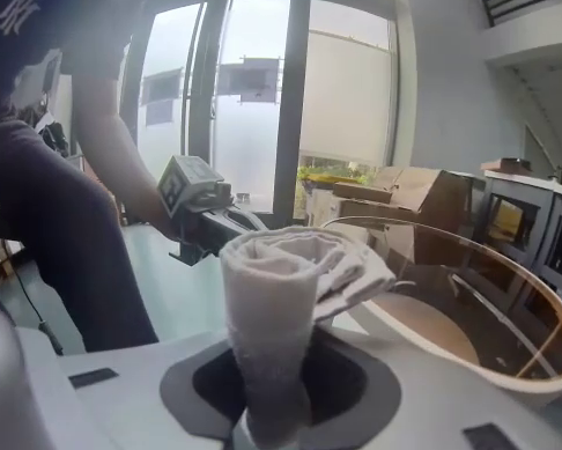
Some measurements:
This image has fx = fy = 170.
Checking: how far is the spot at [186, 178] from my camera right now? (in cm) Roughly 21.3 cm.
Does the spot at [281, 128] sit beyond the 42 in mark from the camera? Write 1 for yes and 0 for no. 1
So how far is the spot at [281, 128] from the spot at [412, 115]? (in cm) I get 113.8 cm.
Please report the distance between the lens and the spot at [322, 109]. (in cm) 139.0 cm or so.
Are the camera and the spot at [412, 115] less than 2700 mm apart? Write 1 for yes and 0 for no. 1
